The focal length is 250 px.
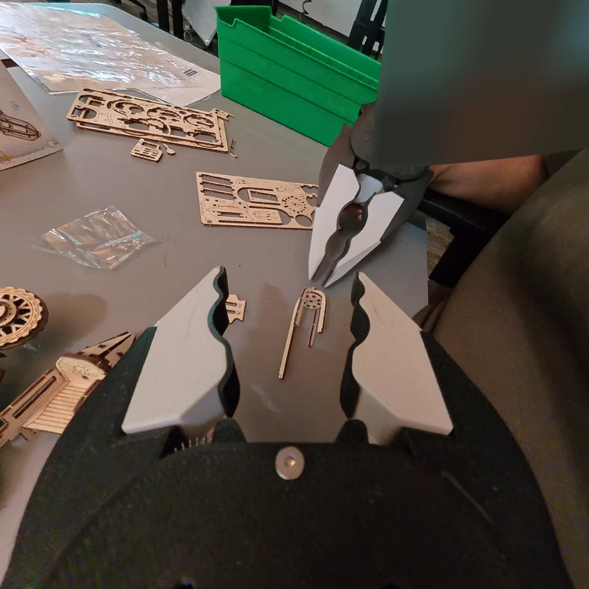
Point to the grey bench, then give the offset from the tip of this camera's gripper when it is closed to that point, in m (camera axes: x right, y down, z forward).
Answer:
[133, 194], offset (-0.161, -0.086, 0.096)

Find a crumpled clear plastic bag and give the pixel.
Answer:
[94, 237]

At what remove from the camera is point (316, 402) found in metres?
0.186

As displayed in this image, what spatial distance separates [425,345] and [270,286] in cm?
16.8

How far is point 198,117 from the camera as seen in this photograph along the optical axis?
0.360 metres

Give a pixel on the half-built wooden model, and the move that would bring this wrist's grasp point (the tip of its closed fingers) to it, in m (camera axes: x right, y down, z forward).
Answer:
[48, 385], offset (-0.129, 0.062, -0.023)

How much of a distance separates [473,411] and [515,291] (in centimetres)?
18.9

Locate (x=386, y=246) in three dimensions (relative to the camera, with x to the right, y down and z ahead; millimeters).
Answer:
(120, -63, 325)

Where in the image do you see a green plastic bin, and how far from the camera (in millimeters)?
(296,76), 375 millimeters

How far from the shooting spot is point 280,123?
43.8 cm

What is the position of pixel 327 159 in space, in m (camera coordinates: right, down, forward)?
(0.028, -0.116, 0.212)

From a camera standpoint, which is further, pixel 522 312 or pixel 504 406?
pixel 522 312

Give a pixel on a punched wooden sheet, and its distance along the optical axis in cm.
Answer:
[255, 204], 29.1 cm

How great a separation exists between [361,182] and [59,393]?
0.267 m

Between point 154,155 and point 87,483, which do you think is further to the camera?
point 154,155

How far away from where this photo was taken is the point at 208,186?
0.289 m

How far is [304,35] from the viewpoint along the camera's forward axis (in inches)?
18.97

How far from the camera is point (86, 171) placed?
24.7 cm

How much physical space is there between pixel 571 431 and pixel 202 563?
0.624 ft

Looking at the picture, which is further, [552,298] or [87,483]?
[552,298]

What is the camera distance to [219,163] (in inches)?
12.60

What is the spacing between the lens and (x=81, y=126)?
0.278 meters
